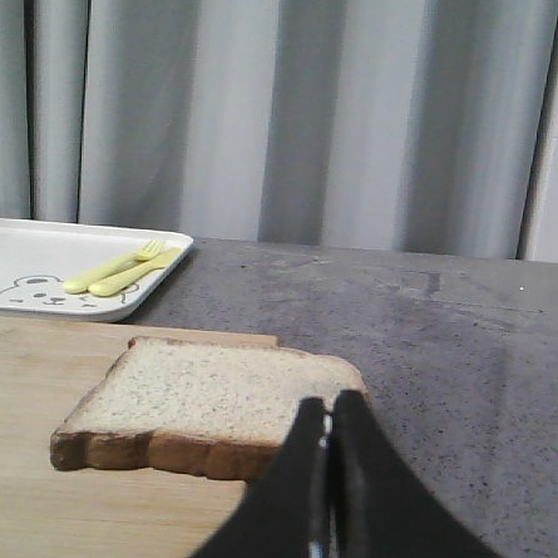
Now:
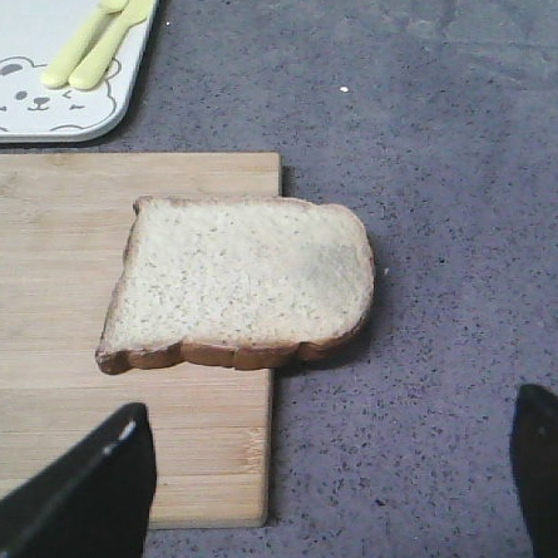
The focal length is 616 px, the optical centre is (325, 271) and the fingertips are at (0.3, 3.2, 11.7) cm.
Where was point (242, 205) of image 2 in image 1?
[238, 348]
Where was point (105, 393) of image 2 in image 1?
[48, 485]
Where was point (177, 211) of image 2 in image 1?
[172, 347]
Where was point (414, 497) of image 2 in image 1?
out of view
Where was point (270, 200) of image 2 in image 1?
[266, 347]
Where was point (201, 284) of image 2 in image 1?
[184, 394]
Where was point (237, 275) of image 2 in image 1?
[224, 391]
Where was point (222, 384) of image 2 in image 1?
[188, 489]
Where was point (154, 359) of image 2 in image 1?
[117, 450]
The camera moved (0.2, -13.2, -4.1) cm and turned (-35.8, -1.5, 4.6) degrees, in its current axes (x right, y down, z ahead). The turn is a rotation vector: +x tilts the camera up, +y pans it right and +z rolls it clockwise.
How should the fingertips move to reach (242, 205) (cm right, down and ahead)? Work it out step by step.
Same point in image 1: (238, 348)
Lens distortion: small
Without the rotation = (238, 348) rotated by (35.8, 1.5, -4.6) degrees = (235, -57)
Parallax in y = -57 - 205 = -262 px
Pixels from centre = -57 - 271 = -328 px
Depth = (focal length * move down - pixels from centre * move ahead) / parallax = (616 * (-13.2) - (-328) * (-4.1)) / (-262) = (-8131.2 - 1344.8) / (-262) = -9476 / (-262) = 36.2 cm
Right of the camera = (x - centre x) * depth / focal length = (242 - 325) * 36.2 / 616 = -4.9 cm
Down from the camera = (y - centre y) * depth / focal length = (205 - 271) * 36.2 / 616 = -3.9 cm
From the fingertips = (right, down, depth) - fingertips = (-4.9, -3.9, 36.2) - (0.3, 3.2, 11.7) = (-5.2, -7.1, 24.5) cm
If I closed now, would that point be between the fingertips? no
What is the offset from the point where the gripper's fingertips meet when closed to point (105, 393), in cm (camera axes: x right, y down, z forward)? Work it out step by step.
Same point in image 1: (48, 485)
Lens distortion: small
Without the rotation = (48, 485) rotated by (35.8, 1.5, -4.6) degrees = (76, 108)
Parallax in y = 108 - 393 = -285 px
Pixels from centre = 108 - 271 = -163 px
Depth = (focal length * move down - pixels from centre * move ahead) / parallax = (616 * (-13.2) - (-163) * (-4.1)) / (-285) = (-8131.2 - 668.3) / (-285) = -8799.5 / (-285) = 30.9 cm
Right of the camera = (x - centre x) * depth / focal length = (105 - 325) * 30.9 / 616 = -11.0 cm
Down from the camera = (y - centre y) * depth / focal length = (393 - 271) * 30.9 / 616 = 6.1 cm
From the fingertips = (right, down, depth) - fingertips = (-11.0, 6.1, 30.9) - (0.3, 3.2, 11.7) = (-11.3, 2.9, 19.2) cm
If I closed now, would that point be between the fingertips? no
